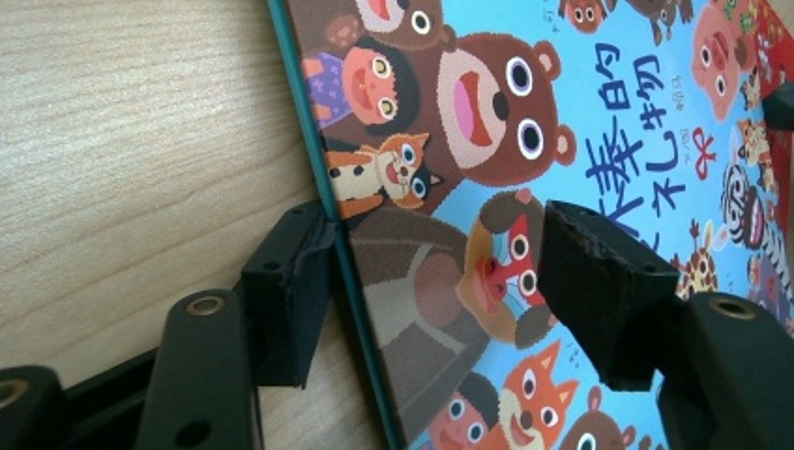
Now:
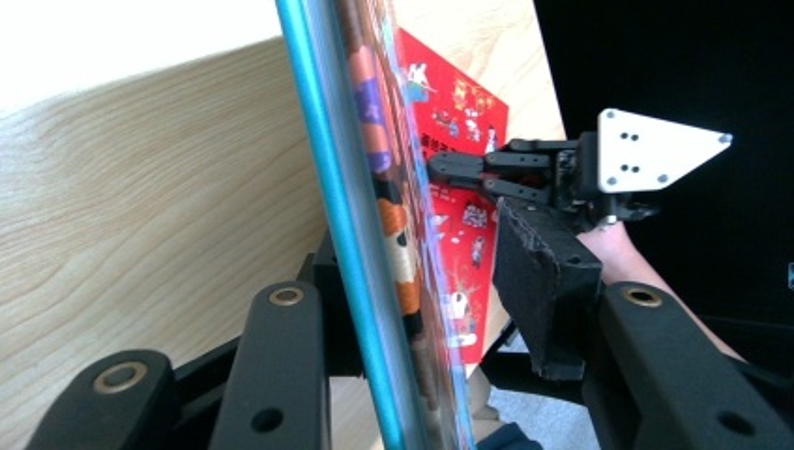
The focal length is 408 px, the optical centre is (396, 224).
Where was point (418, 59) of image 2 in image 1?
out of view
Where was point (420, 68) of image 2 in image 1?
out of view
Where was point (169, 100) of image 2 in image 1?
out of view
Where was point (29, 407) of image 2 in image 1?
hidden
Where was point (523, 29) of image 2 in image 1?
out of view
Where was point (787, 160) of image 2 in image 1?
out of view
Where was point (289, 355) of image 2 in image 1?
on the gripper
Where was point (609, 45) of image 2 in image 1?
out of view
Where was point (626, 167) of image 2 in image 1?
out of view
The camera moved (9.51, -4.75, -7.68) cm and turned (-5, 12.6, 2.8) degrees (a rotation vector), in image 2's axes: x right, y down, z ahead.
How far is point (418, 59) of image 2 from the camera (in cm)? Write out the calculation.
In image 1: out of view, so can't triangulate
Depth by eye: about 31.0 cm
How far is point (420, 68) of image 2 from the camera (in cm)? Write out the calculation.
In image 1: out of view, so can't triangulate
Depth by eye: about 31.1 cm
